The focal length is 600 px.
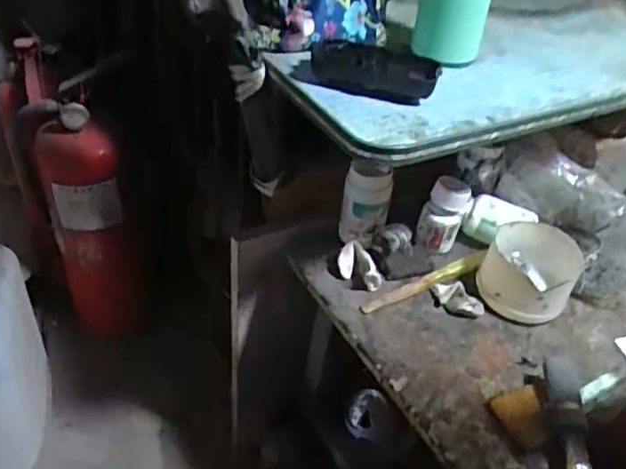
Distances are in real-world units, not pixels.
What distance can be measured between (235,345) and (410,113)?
37.5cm

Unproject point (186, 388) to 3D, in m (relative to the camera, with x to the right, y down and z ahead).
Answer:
(-0.223, 0.272, 1.060)

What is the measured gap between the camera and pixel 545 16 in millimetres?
728

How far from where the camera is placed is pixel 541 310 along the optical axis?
59.1cm

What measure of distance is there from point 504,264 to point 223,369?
21.81 inches

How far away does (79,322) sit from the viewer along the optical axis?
1023mm

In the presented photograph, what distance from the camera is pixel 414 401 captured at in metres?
0.522

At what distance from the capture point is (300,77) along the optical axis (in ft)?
1.811

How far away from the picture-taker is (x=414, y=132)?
0.492m

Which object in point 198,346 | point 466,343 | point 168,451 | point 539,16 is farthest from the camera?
point 198,346

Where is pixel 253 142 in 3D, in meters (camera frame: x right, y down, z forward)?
(-0.069, -0.107, 0.702)

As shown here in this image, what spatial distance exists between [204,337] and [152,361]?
0.125 metres

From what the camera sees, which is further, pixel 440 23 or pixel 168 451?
pixel 168 451

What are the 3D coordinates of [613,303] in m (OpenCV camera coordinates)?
(0.312, 0.072, 0.635)

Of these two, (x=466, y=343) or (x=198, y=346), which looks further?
(x=198, y=346)

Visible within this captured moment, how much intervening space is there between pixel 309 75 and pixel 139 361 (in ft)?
2.313

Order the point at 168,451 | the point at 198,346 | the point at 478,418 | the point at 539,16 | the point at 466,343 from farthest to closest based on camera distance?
the point at 198,346
the point at 168,451
the point at 539,16
the point at 466,343
the point at 478,418

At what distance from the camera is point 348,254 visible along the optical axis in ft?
2.025

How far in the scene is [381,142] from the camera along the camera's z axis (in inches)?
18.85

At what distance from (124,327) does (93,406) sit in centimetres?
15.3

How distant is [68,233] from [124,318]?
20.9 cm

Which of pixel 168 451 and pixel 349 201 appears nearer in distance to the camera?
pixel 349 201

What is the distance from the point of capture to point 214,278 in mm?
912
